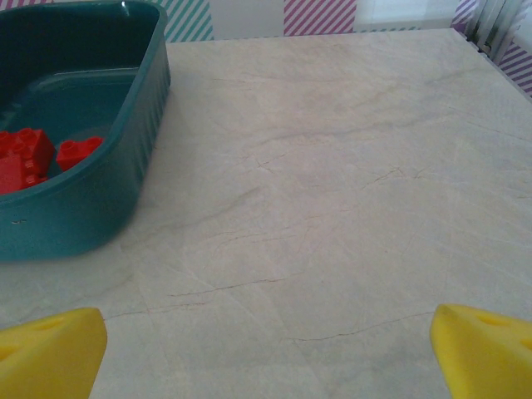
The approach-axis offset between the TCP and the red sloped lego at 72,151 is 5.2 inches.
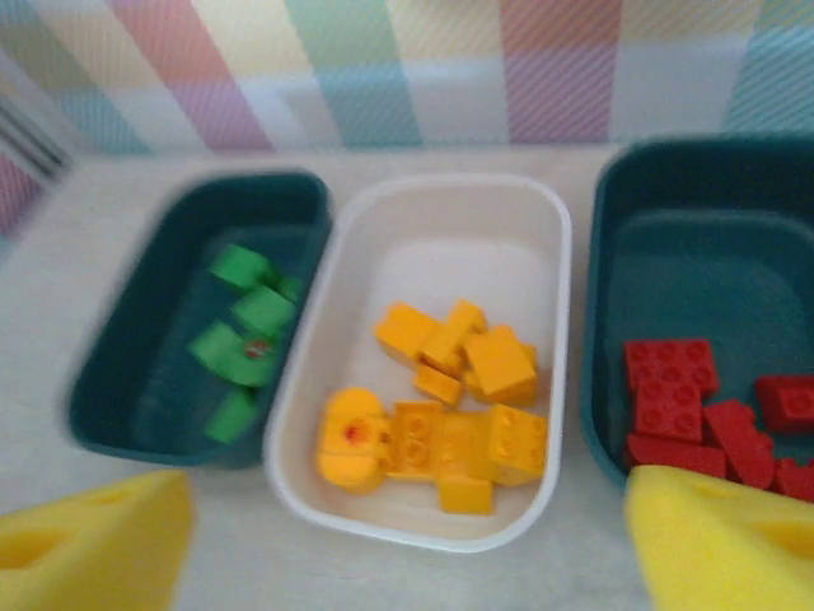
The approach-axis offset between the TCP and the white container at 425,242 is 13.0 inches.
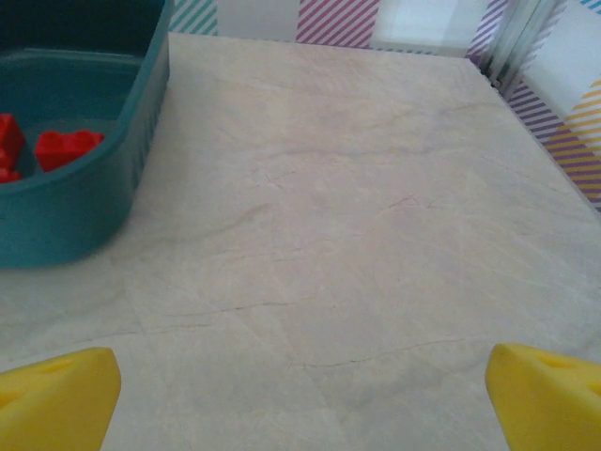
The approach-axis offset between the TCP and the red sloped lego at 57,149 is 5.1 inches.
